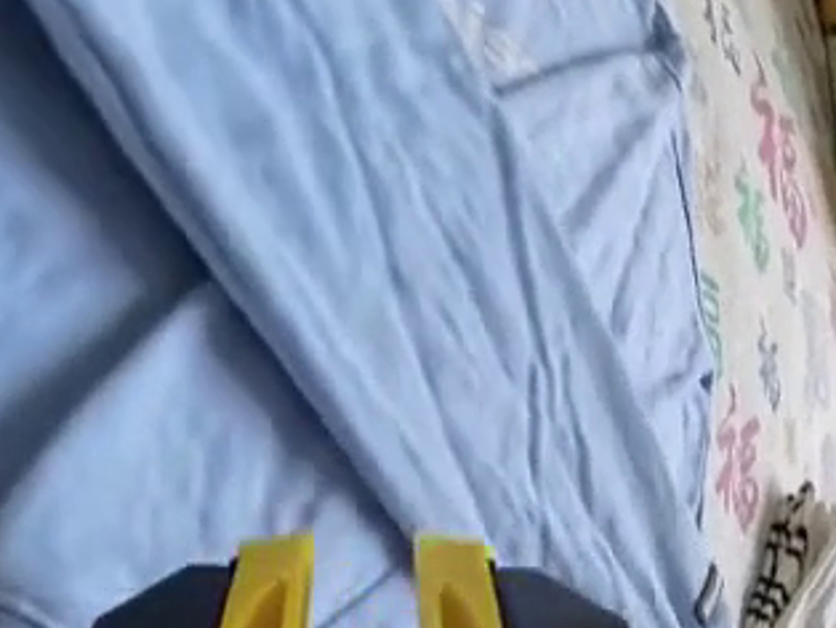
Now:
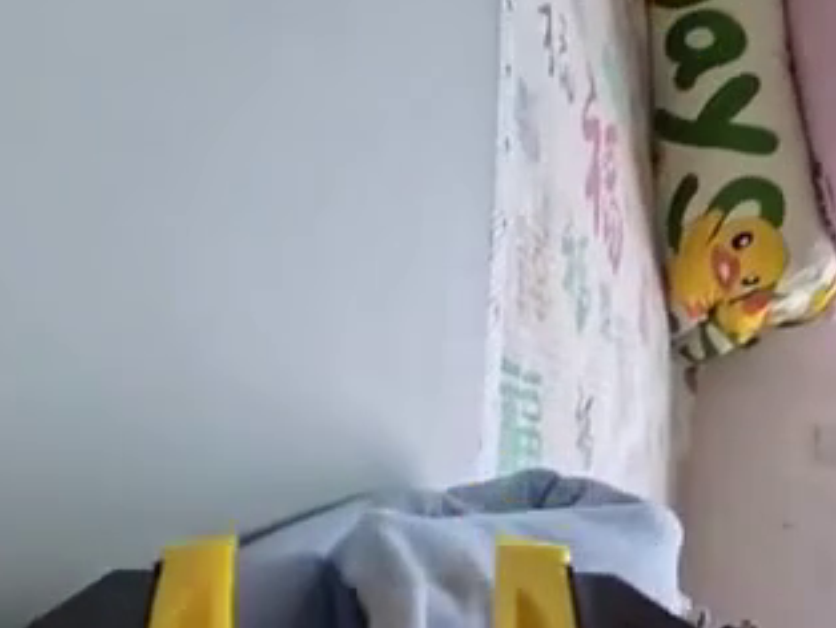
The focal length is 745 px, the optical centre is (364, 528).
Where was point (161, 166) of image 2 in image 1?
out of view
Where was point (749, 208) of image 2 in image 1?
out of view
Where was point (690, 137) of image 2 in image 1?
out of view
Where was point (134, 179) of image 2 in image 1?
out of view
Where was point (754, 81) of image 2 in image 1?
out of view
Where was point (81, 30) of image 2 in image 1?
out of view
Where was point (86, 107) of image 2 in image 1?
out of view
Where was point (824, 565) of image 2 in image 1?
out of view
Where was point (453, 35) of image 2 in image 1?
out of view
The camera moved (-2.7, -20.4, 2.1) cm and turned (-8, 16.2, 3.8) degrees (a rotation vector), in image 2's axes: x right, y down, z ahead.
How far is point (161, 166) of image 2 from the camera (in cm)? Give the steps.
Match in image 1: out of view, so can't triangulate
Estimated depth ~ 22.4 cm
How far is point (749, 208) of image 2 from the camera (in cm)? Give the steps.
Match in image 1: out of view, so can't triangulate
Estimated depth ~ 116.7 cm
